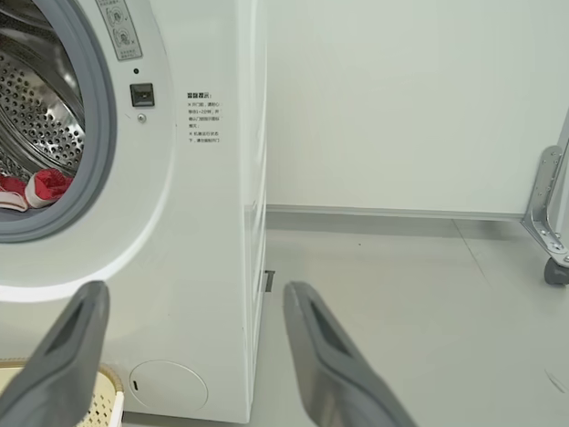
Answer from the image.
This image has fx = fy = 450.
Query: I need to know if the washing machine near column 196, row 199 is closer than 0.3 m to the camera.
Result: no
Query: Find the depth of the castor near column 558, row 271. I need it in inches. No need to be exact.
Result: About 38 in from the camera.
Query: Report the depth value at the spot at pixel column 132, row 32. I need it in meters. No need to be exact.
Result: That's 0.39 m.
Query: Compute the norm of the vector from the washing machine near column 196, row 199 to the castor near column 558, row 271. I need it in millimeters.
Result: 802 mm or so.
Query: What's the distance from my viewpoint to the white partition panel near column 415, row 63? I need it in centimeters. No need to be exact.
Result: 94 cm or so.
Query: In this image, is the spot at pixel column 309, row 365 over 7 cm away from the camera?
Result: yes
